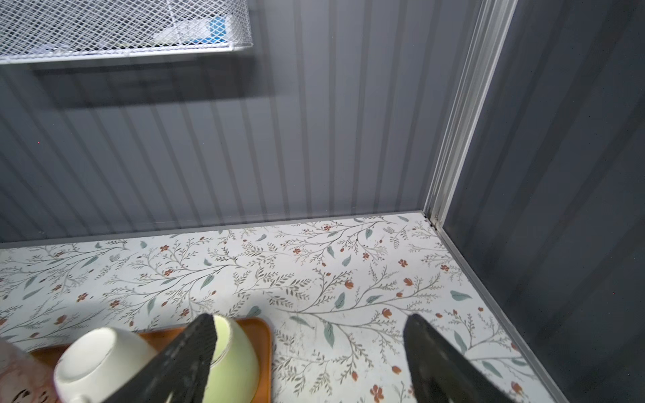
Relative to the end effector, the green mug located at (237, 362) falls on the left.
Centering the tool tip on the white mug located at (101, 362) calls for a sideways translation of 9 inches left.
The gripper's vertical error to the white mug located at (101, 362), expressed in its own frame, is 6 inches down.
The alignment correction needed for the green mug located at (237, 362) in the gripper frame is 3 inches left and 7 inches down.
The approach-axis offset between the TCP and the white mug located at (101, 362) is 3 inches.
